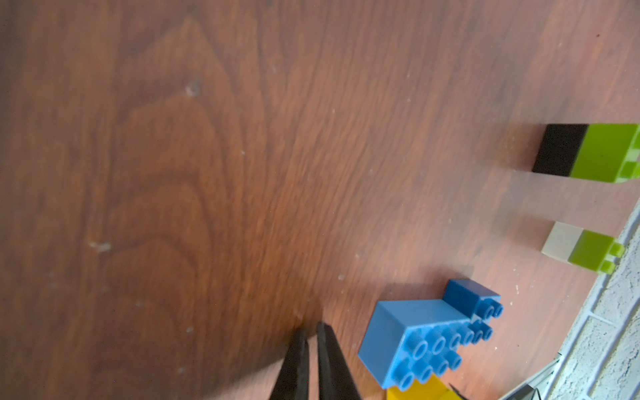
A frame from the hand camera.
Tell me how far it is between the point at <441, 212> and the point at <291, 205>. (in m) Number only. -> 0.088
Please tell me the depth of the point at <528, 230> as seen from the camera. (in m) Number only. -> 0.186
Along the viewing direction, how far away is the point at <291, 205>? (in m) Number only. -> 0.077
